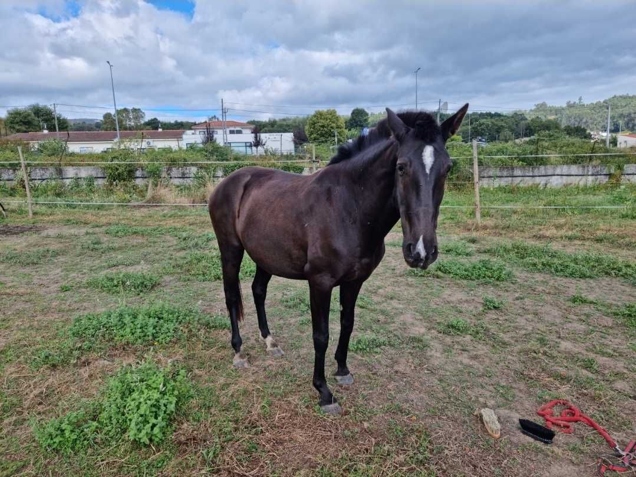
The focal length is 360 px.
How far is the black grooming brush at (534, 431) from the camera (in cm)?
240.8
